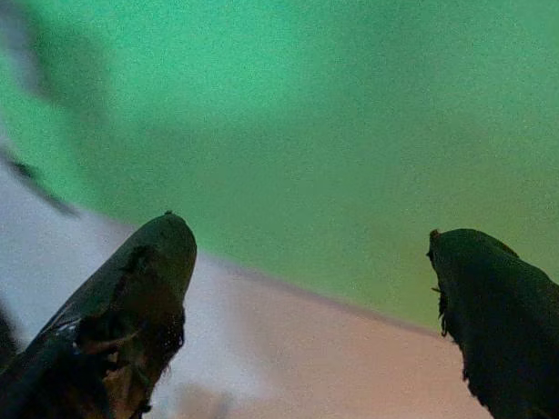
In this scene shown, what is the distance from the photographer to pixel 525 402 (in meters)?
0.06

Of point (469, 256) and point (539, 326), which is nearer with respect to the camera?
point (539, 326)

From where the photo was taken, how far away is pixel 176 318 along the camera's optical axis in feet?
0.27

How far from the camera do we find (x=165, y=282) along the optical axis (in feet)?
0.26

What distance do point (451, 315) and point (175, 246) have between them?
69 mm

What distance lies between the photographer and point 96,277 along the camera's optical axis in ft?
0.23

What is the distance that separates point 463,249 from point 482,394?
3.1 centimetres

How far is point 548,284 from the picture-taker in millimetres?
70

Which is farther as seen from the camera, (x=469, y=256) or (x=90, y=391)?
(x=469, y=256)

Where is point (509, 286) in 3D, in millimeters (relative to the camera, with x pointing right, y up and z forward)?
(44, -15, 70)

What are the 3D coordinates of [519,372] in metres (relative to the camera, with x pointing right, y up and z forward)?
(0.043, -0.029, 0.065)

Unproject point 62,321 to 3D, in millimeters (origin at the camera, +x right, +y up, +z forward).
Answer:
(-36, -19, 61)

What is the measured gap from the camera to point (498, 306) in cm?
7.1

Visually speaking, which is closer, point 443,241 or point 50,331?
point 50,331

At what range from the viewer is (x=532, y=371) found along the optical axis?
62 millimetres

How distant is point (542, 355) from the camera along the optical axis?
0.06 m

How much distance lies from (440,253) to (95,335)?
80 mm

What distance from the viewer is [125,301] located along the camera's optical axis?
6.7 centimetres
